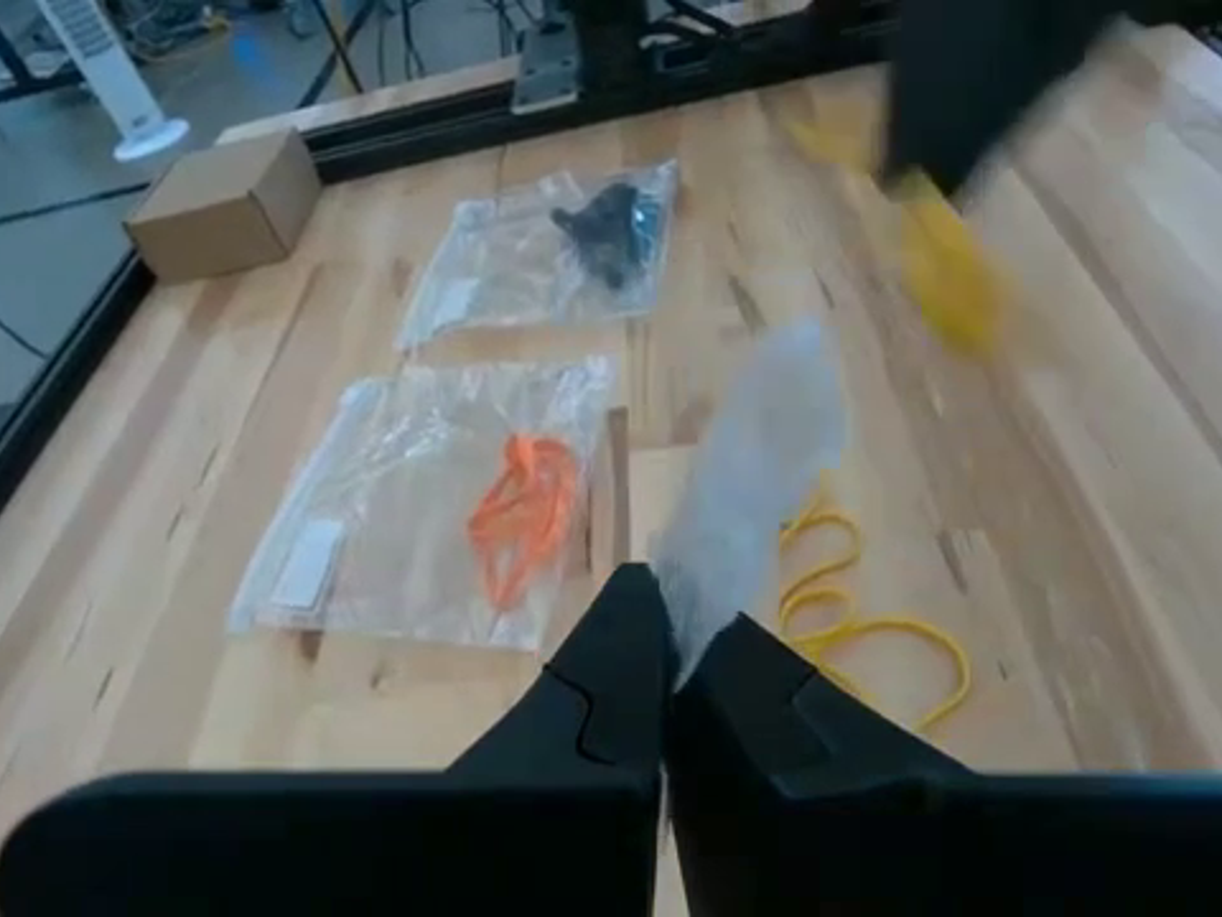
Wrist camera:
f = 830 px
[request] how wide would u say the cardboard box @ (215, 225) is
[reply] I'd say 0.140m.
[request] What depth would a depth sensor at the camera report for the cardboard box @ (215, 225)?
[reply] 0.571m, roughly.
